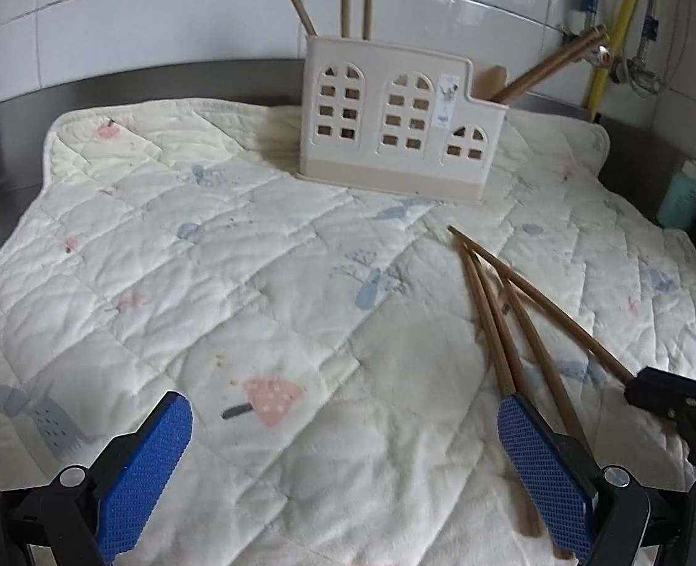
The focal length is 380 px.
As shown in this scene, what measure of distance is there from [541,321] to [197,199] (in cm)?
29.4

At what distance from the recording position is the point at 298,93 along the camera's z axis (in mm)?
390

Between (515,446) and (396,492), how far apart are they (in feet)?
0.212

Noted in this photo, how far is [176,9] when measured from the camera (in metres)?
0.311

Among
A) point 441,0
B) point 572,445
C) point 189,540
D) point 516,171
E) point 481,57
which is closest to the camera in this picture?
point 572,445

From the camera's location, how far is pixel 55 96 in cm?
31.6

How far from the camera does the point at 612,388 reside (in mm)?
191

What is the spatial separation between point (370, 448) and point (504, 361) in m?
0.094

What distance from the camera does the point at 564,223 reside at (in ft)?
1.208

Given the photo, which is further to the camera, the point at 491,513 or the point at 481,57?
the point at 481,57

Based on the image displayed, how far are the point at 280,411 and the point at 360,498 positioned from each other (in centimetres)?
5.4

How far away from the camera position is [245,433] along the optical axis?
0.505ft

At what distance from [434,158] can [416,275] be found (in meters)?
0.143

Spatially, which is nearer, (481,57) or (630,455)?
(630,455)

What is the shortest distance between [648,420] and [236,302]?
0.873 ft

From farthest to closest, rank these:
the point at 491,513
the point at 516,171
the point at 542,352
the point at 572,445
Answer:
the point at 516,171, the point at 542,352, the point at 491,513, the point at 572,445

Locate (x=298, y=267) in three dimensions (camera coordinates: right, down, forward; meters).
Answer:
(-0.033, -0.011, 0.252)

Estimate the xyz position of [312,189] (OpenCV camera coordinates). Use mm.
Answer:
(-33, -89, 354)

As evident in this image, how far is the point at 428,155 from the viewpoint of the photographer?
341 mm

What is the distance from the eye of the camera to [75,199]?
1.009 ft

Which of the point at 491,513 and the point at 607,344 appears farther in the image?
the point at 607,344

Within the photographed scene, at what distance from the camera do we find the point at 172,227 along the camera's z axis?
278 millimetres

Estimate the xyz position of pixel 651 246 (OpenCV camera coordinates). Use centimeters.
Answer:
(37.1, -4.6, 35.7)
